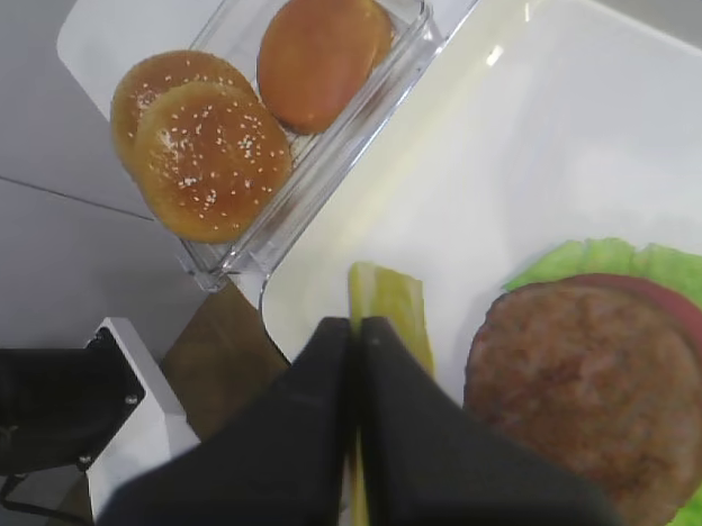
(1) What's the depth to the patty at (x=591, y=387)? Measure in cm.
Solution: The depth is 20.0 centimeters.
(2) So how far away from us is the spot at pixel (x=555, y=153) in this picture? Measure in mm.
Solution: That's 267 millimeters.
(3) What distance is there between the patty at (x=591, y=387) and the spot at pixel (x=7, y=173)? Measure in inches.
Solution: 38.7 inches
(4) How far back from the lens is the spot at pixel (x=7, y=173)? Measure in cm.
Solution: 91.3 centimeters from the camera.
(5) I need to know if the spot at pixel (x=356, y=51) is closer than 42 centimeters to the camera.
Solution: yes
